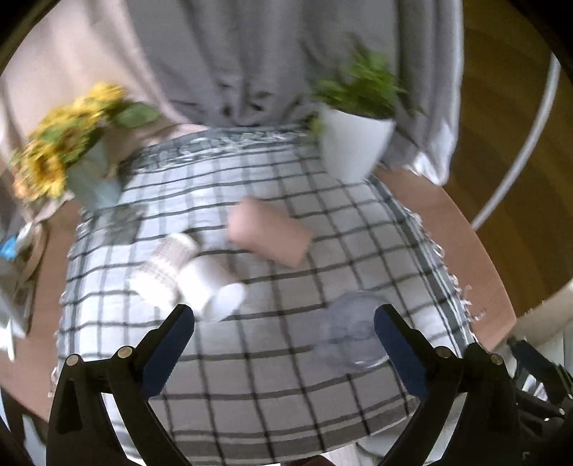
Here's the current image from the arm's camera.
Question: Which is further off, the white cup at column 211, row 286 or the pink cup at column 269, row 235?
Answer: the pink cup

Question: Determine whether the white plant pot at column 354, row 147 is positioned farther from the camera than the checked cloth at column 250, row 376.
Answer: yes

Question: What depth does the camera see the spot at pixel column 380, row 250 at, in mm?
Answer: about 333 mm

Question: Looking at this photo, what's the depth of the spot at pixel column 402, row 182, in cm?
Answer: about 44.6 cm

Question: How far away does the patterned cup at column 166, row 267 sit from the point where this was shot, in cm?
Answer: about 24.4 cm

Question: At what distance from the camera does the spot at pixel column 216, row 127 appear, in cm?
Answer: about 45.5 cm

